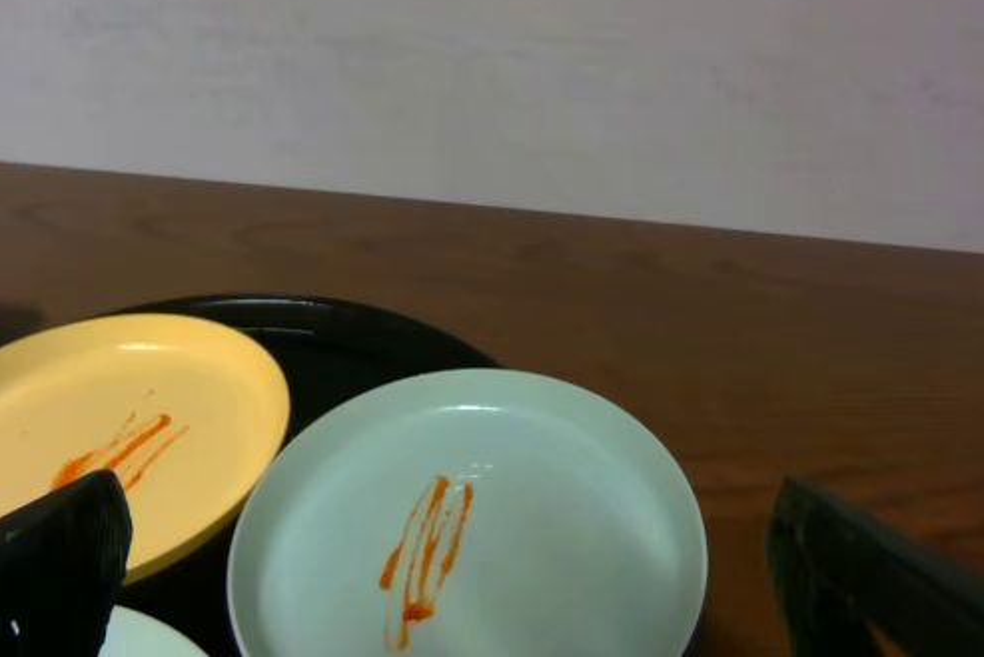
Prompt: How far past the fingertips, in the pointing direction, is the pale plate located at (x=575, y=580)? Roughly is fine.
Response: The pale plate located at (x=575, y=580): 12 centimetres.

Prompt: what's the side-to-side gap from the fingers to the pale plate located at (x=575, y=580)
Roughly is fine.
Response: Approximately 5 centimetres to the right.

